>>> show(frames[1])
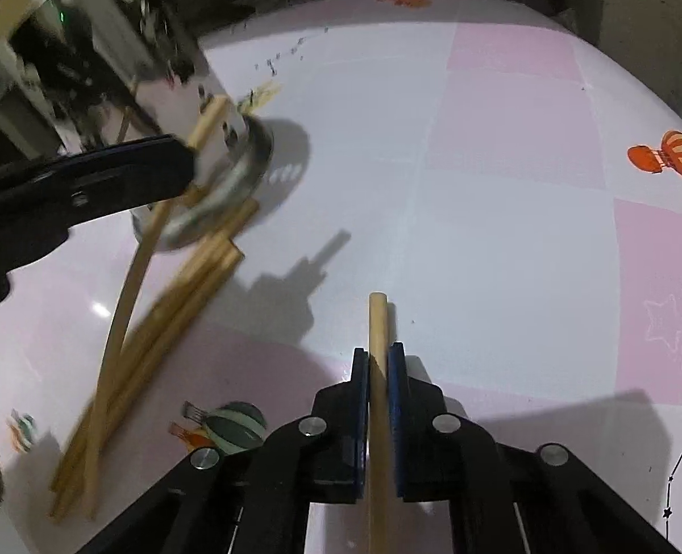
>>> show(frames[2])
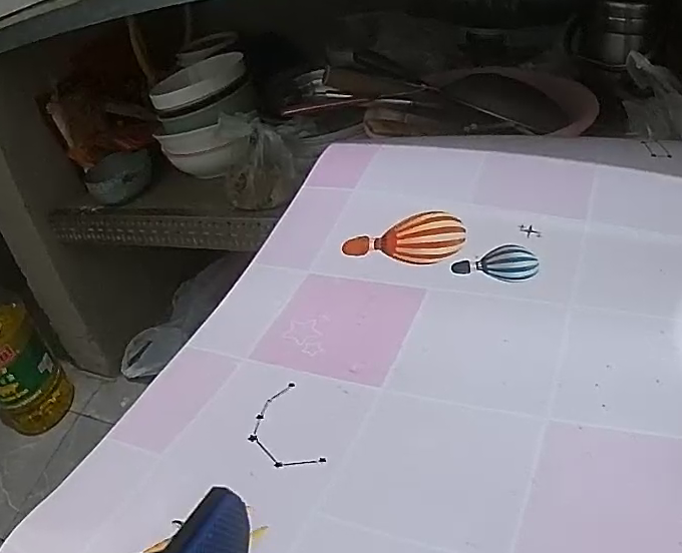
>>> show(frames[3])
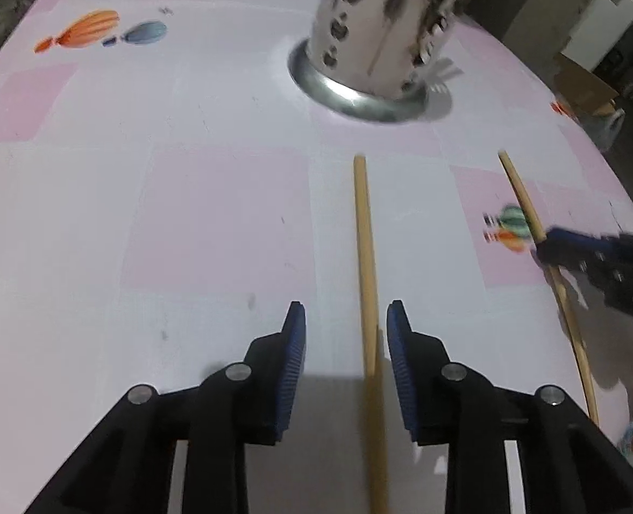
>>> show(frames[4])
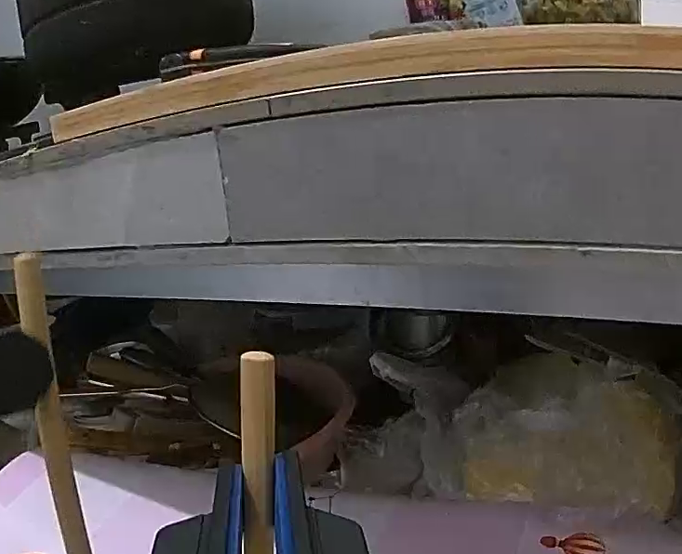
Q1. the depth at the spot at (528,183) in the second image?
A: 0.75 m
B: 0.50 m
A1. B

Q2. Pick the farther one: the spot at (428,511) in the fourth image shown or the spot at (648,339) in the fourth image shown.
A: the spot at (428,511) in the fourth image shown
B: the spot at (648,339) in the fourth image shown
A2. B

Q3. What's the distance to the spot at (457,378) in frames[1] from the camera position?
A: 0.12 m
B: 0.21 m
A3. A

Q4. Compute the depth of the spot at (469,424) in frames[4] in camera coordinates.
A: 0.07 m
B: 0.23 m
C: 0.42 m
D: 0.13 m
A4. C

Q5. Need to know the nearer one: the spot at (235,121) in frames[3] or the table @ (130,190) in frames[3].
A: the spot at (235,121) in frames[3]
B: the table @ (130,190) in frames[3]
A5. B

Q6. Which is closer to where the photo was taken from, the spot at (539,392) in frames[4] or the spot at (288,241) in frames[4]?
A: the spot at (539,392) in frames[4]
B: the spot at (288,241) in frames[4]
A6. B

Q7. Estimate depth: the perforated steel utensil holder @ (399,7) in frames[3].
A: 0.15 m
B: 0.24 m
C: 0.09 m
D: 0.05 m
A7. A

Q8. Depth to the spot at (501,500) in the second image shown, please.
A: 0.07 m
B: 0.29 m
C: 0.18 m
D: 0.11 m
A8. B

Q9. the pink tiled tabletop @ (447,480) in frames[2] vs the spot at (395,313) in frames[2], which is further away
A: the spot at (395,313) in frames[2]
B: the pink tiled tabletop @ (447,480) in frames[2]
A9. A

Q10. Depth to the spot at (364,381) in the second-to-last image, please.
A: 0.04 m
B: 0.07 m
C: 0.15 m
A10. C

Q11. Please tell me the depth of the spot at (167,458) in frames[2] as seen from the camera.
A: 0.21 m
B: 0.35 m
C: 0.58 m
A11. B

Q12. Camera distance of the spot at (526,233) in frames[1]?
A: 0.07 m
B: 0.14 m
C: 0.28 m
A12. B

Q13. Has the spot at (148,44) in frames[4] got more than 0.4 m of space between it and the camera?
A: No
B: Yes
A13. B

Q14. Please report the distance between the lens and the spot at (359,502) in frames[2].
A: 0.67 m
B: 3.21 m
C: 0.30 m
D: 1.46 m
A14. C

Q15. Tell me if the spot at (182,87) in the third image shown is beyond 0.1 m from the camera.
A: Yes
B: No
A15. A

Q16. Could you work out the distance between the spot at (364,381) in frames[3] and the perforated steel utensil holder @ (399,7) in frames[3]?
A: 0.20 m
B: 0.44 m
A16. A

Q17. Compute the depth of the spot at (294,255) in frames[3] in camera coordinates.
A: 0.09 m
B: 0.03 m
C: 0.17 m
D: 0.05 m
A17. C

